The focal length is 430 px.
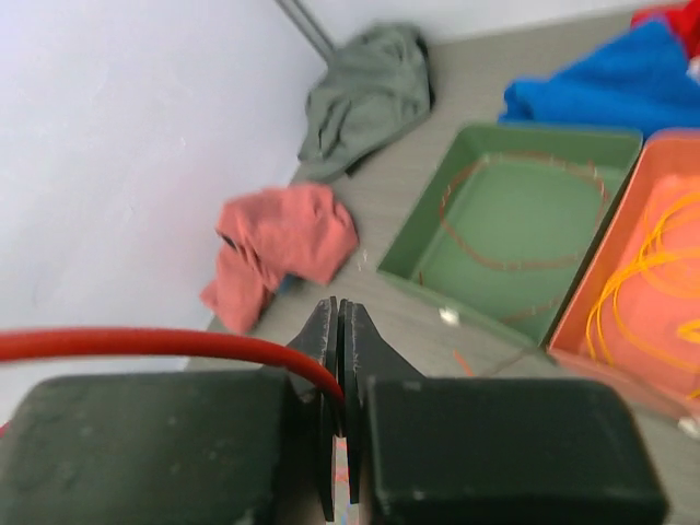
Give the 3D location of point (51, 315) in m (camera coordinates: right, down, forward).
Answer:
(-0.425, 0.076, 0.601)

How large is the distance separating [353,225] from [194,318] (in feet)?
1.173

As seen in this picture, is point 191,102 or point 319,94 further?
point 319,94

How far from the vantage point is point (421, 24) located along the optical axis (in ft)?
2.130

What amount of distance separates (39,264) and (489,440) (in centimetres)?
70.0

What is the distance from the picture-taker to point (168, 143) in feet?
2.150

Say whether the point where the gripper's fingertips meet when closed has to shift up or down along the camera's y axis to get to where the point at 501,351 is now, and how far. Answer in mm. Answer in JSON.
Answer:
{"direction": "down", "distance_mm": 64}

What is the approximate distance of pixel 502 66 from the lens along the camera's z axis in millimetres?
556

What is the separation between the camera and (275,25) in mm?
725

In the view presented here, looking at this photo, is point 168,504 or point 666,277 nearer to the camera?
point 168,504

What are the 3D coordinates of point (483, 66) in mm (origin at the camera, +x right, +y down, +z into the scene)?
(179, -265, 576)

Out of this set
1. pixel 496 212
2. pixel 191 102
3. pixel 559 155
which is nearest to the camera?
pixel 559 155

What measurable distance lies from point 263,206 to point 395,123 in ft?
0.724

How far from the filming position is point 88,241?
2.004 feet

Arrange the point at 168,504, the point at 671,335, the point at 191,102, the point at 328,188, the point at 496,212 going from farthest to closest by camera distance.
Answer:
1. the point at 191,102
2. the point at 328,188
3. the point at 496,212
4. the point at 671,335
5. the point at 168,504

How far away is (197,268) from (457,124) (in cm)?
47.6

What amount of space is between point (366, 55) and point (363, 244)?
0.298 meters

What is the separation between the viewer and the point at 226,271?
2.068 feet

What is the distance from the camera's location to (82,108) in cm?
57.2

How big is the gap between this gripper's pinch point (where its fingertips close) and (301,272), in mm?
413

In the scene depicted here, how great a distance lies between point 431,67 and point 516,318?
428 millimetres

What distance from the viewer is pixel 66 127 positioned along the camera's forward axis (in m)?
0.564

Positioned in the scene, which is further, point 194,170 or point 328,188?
point 194,170

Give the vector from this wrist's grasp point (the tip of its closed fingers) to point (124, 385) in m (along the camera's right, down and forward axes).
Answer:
(-0.015, -0.008, -0.115)

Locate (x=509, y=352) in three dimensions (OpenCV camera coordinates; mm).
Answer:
(143, 82, 387)

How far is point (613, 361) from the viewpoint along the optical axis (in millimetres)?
332

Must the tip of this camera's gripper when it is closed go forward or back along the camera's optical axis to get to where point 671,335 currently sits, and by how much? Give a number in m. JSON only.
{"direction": "forward", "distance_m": 0.168}
